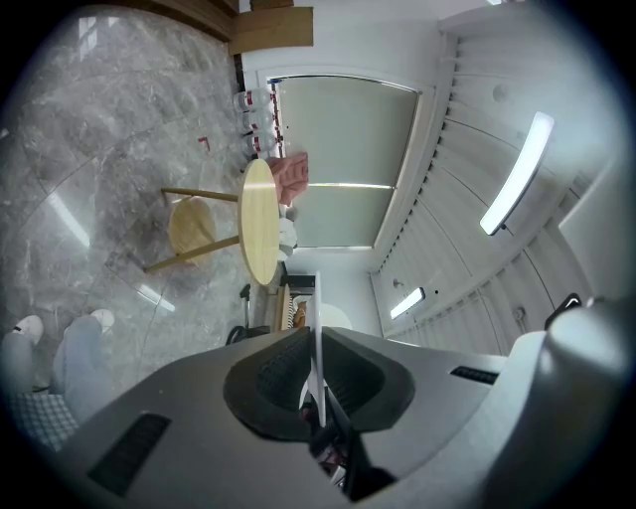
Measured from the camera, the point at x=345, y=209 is 113.0 in away.
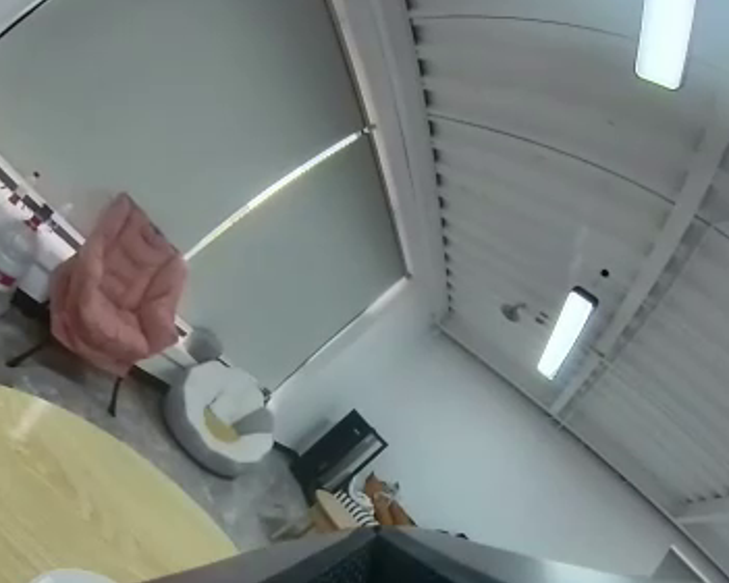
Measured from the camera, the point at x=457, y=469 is 107.8 in away.
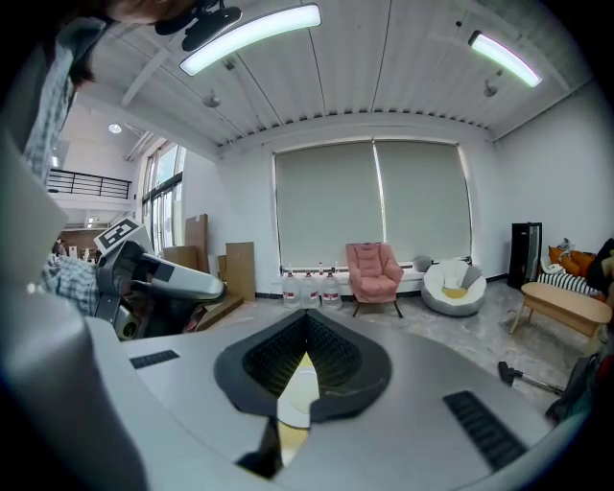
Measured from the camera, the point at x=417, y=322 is 47.0 in away.
